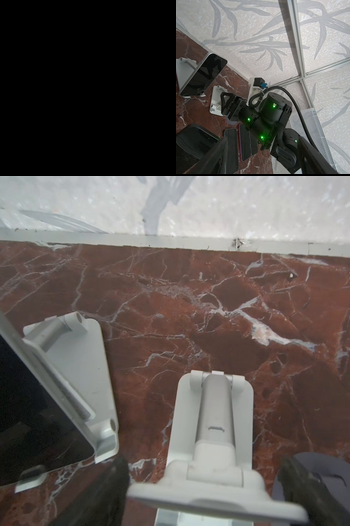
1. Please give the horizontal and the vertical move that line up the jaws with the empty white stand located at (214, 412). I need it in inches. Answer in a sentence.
It needs 0.4 inches to the right and 0.0 inches up.
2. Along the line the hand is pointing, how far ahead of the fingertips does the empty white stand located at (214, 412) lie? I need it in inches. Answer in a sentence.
The empty white stand located at (214, 412) is 1.3 inches ahead.
